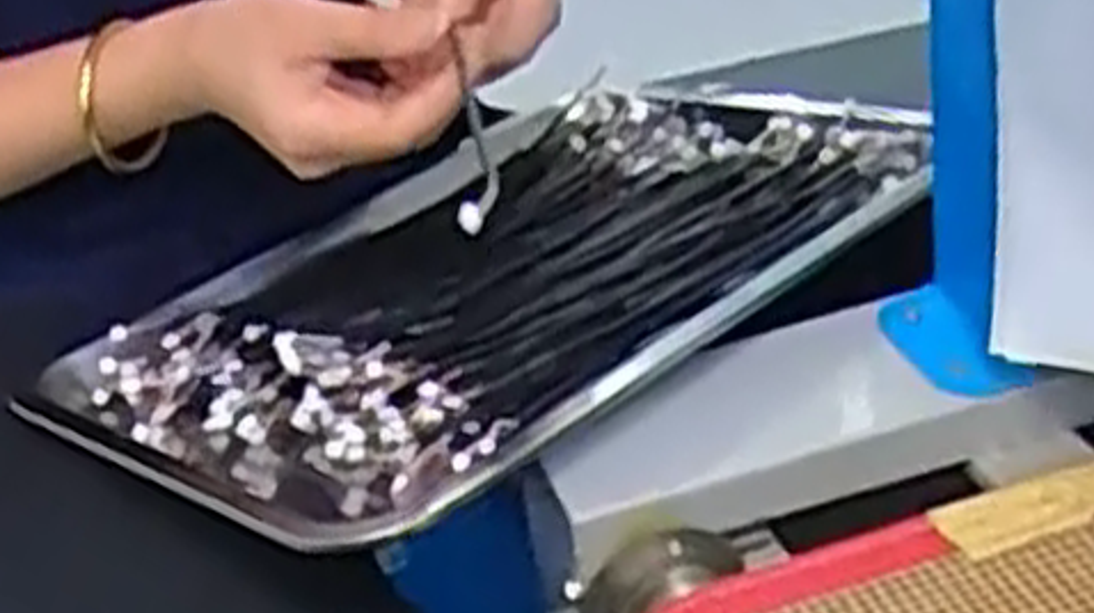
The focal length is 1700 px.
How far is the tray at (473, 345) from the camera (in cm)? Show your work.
Edge pixels: (157, 486), (877, 106)
Actual size: about 37.5 cm
Size in the image = sqrt((877 - 157)^2 + (486 - 106)^2) = 814 px
Depth = focal length * actual size / size in the image = 1700 * 37.5 / 814 = 78.3 cm
